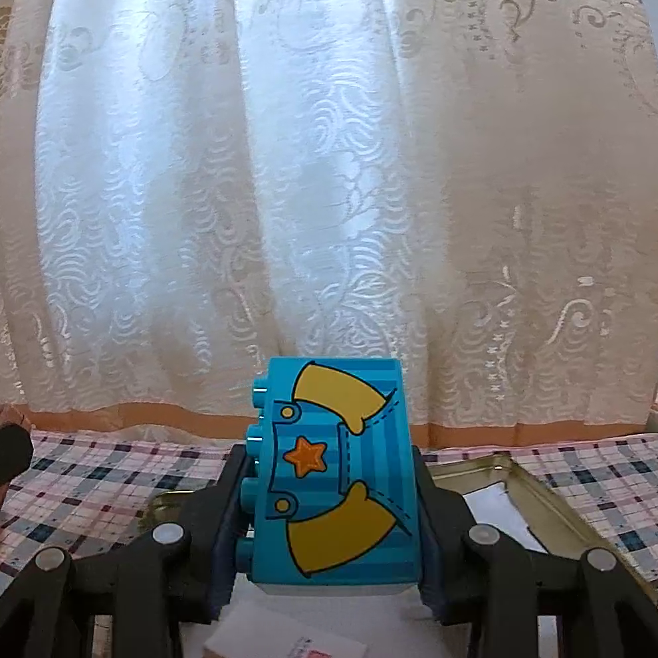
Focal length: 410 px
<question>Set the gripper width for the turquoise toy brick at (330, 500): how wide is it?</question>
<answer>38 millimetres</answer>
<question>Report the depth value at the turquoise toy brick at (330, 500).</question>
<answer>91 millimetres</answer>
